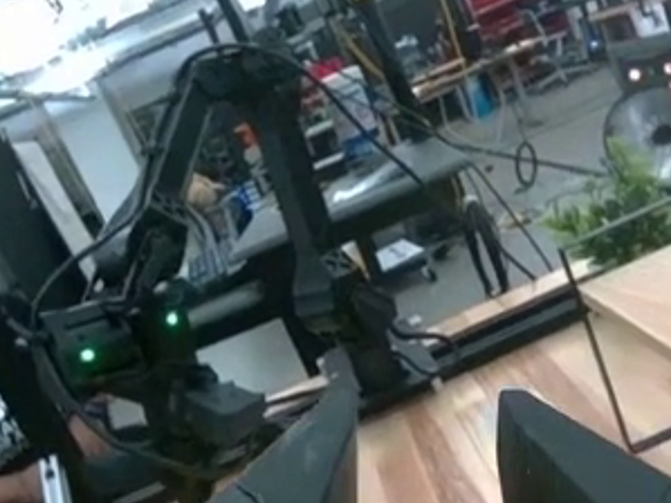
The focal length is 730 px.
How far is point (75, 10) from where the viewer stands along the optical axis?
439.8 cm

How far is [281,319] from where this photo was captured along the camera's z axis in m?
1.348

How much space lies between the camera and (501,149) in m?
4.770

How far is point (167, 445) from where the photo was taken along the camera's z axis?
62.4cm

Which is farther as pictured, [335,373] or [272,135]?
[335,373]

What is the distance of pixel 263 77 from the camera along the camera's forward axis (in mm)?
747

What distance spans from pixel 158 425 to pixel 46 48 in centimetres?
432.8

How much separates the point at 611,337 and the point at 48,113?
4.375 meters

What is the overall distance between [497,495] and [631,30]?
15.332 feet

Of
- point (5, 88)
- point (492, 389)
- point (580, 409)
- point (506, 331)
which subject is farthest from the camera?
point (5, 88)

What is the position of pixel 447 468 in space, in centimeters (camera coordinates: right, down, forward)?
(10.3, 19.7, 65.1)

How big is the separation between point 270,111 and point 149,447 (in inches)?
14.02

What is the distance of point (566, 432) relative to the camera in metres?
0.085

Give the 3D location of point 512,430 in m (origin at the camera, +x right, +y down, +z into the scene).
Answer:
(0.023, 0.023, 0.092)

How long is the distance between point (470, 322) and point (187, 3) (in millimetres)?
4055

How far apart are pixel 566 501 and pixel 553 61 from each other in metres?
4.982

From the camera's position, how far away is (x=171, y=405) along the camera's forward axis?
24.41 inches

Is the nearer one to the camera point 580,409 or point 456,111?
point 580,409

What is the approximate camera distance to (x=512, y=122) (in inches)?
187.54

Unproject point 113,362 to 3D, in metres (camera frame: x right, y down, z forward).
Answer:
(-0.177, 0.089, 0.584)

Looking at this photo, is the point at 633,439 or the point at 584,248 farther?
the point at 584,248

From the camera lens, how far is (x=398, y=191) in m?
1.276

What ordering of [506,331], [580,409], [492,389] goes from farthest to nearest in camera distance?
[506,331] > [492,389] > [580,409]
